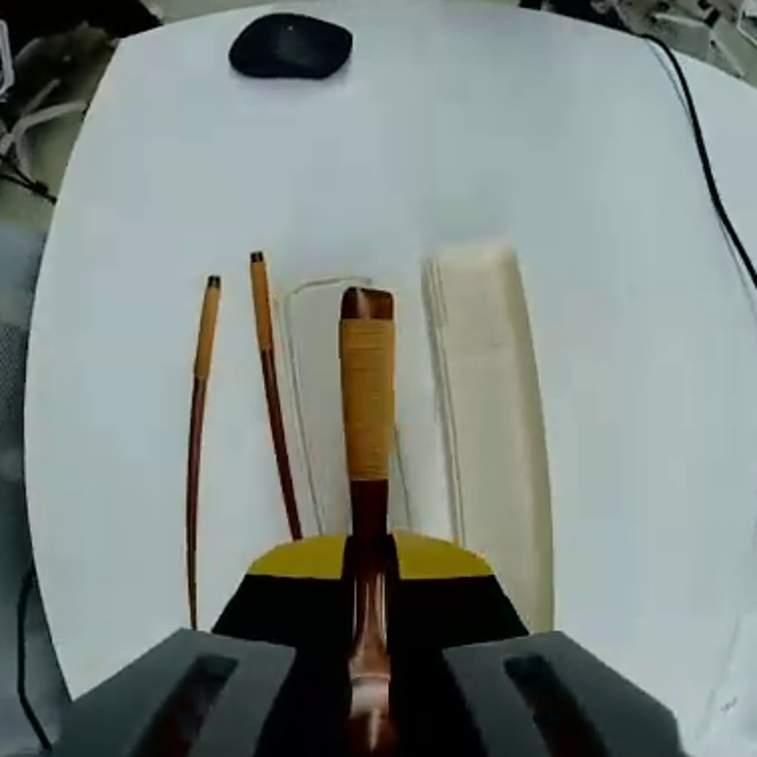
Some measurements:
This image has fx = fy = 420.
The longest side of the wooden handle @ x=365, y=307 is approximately six centimetres.
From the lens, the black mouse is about twenty-six centimetres away.
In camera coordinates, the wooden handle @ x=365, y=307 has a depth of thirteen centimetres.
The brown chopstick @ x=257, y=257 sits twenty-five centimetres from the camera.
